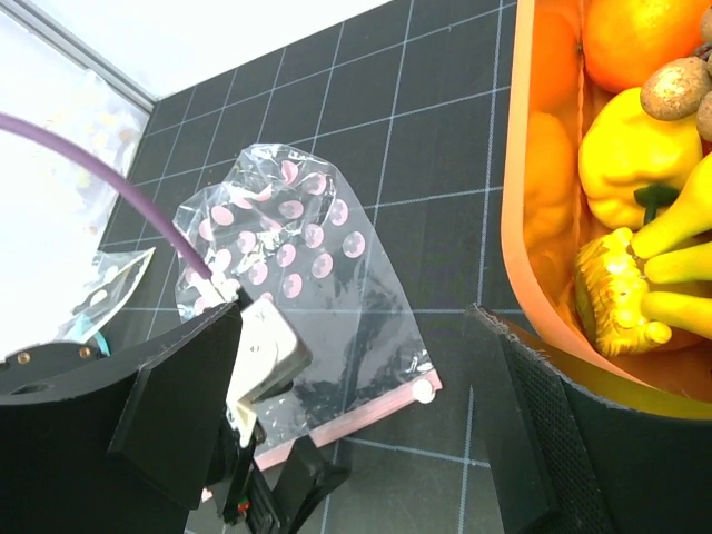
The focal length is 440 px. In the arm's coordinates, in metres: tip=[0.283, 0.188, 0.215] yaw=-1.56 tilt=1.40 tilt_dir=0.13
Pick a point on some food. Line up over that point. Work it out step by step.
Food: pixel (673, 94)
Going straight down, the gripper lands at: (511, 409)
Gap right in the picture ≈ 0.124 m
Gap up in the picture ≈ 0.106 m
Picture right, in the arm's axes = (cos(yaw), sin(yaw)) = (cos(-1.56), sin(-1.56)) = (0.011, -1.000)
Picture up, in the arm's axes = (-sin(yaw), cos(yaw)) = (1.000, 0.011)
Move = gap right × picture right + gap up × picture up = 0.124 × (0.011, -1.000) + 0.106 × (1.000, 0.011) = (0.107, -0.123) m
Goal = tip + move = (0.283, 0.188) + (0.107, -0.123) = (0.390, 0.065) m
Distance to move = √(0.107² + (-0.123)²) = 0.163 m
Lined up to begin with (within 0.02 m)? 0.163 ≥ 0.02, so no
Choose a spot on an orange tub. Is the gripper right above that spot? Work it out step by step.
Orange tub: pixel (547, 221)
Going straight down, the gripper lands at: (511, 409)
Gap right in the picture ≈ 0.062 m
Gap up in the picture ≈ 0.060 m
Picture right, in the arm's axes = (cos(yaw), sin(yaw)) = (cos(-1.56), sin(-1.56)) = (0.011, -1.000)
Picture up, in the arm's axes = (-sin(yaw), cos(yaw)) = (1.000, 0.011)
Move = gap right × picture right + gap up × picture up = 0.062 × (0.011, -1.000) + 0.060 × (1.000, 0.011) = (0.061, -0.061) m
Goal = tip + move = (0.283, 0.188) + (0.061, -0.061) = (0.344, 0.127) m
Distance to move = √(0.061² + (-0.061)²) = 0.086 m
Lined up (within 0.02 m)? 0.086 ≥ 0.02, so no
